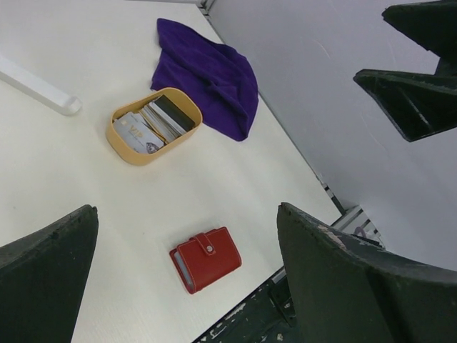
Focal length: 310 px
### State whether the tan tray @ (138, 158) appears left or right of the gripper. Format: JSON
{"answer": "left"}

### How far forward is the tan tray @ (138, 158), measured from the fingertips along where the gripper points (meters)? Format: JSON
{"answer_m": 0.262}

